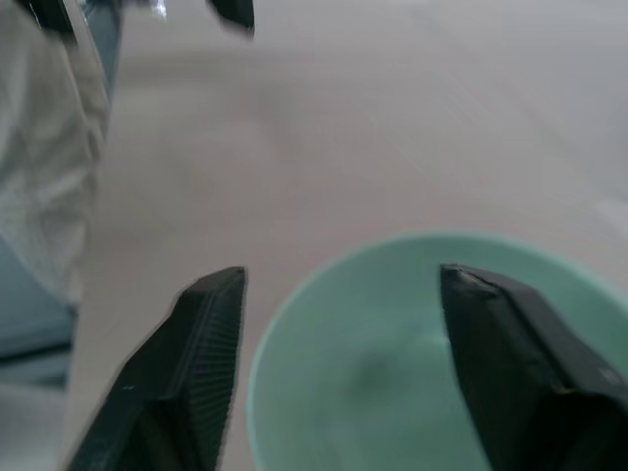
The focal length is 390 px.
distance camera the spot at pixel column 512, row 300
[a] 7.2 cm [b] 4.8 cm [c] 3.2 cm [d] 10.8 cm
[a]

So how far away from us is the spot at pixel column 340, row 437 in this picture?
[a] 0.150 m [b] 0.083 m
[a]

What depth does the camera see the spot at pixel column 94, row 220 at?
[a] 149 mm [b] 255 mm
[b]

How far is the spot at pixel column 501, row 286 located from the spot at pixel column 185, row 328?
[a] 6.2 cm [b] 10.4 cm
[a]

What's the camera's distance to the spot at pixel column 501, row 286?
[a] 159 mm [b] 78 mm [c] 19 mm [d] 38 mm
[b]

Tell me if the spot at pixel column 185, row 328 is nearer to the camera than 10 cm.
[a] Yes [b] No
[a]

